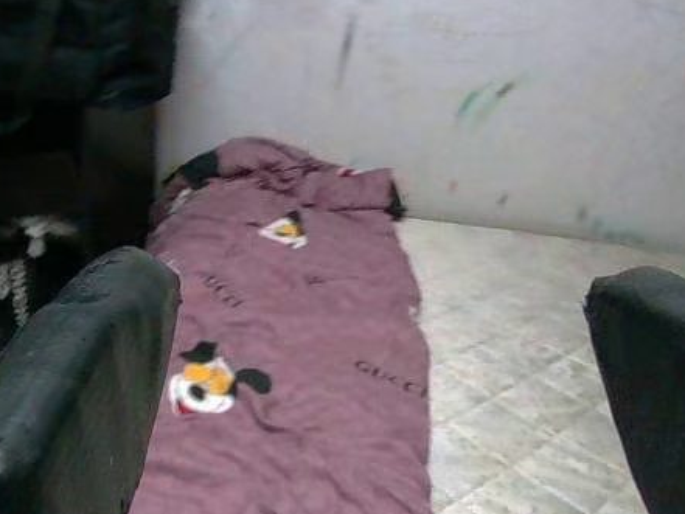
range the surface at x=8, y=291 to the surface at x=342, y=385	73.4 centimetres
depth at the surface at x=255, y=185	132.0 centimetres
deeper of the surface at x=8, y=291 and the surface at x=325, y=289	The surface at x=8, y=291
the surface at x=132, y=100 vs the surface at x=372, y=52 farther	The surface at x=372, y=52
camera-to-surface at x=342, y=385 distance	78.2 centimetres
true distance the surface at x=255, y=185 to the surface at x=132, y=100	34.2 centimetres
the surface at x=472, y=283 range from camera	117.0 centimetres
